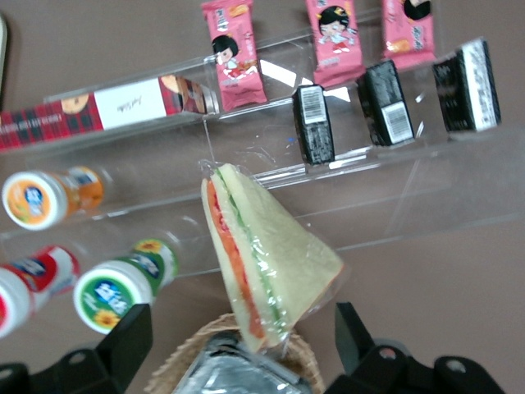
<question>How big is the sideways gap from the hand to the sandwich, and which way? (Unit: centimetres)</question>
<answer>1.8 to the right</answer>
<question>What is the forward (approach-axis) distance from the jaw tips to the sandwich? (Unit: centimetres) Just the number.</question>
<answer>7.0</answer>
